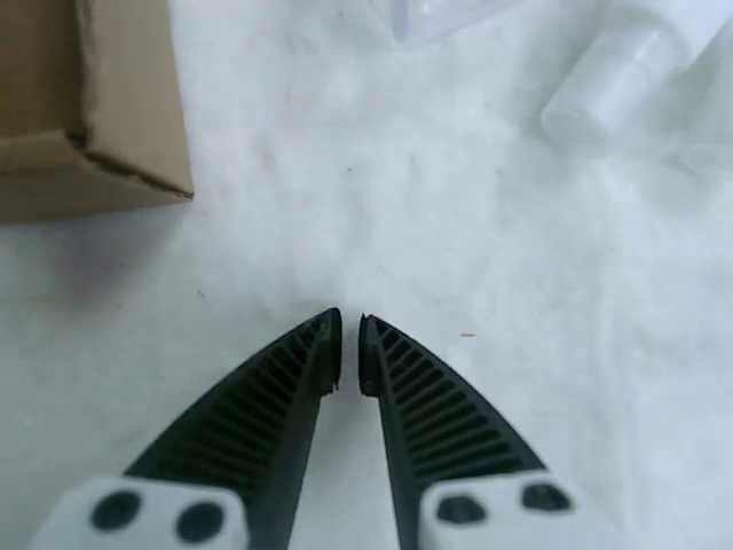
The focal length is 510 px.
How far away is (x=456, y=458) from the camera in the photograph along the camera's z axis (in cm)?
8.8

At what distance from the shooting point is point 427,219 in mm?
176

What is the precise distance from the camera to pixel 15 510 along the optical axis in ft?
0.53

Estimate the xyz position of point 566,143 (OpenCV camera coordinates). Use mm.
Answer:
(65, -45, 178)

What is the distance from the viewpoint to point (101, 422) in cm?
16.5

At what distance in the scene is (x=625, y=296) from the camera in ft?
0.59

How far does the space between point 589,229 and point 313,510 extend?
0.13 m

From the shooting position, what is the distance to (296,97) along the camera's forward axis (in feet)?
0.57

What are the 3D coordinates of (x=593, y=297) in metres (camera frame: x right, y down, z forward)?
(0.075, 0.007, 0.177)

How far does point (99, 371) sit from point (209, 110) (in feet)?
0.30

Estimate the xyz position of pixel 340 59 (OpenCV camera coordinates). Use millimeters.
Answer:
(-12, -73, 174)

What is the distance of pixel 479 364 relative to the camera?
6.90 inches

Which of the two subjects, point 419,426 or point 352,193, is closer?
point 419,426

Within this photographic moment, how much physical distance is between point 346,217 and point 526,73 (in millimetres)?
78

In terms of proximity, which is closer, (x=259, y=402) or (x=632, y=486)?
(x=259, y=402)

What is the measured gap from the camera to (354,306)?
17.1 cm

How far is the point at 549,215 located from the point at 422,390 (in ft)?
0.33

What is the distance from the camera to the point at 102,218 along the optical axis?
0.17 m

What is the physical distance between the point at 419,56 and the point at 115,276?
0.12 m

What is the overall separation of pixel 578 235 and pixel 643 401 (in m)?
0.06
